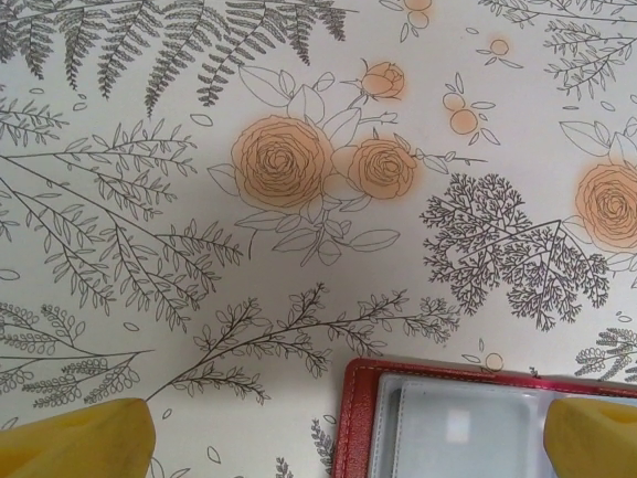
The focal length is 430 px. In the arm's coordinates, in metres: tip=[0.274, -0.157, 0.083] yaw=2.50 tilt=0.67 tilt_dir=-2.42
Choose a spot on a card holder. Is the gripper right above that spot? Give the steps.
Card holder: at (457, 453)
Where the gripper would land: (335, 386)
Gap right in the picture ≈ 0.046 m
Gap up in the picture ≈ -0.027 m
Picture right, in the arm's axes = (cos(yaw), sin(yaw)) = (cos(2.50), sin(2.50)) = (-0.801, 0.598)
Picture up, in the arm's axes = (-sin(yaw), cos(yaw)) = (-0.598, -0.801)
Move = gap right × picture right + gap up × picture up = 0.046 × (-0.801, 0.598) + (-0.027) × (-0.598, -0.801) = (-0.021, 0.049) m
Target = tip + move = (0.274, -0.157) + (-0.021, 0.049) = (0.253, -0.108) m
Distance to move = √((-0.021)² + 0.049²) = 0.053 m
Lined up (within 0.02 m)? 0.053 ≥ 0.02, so no
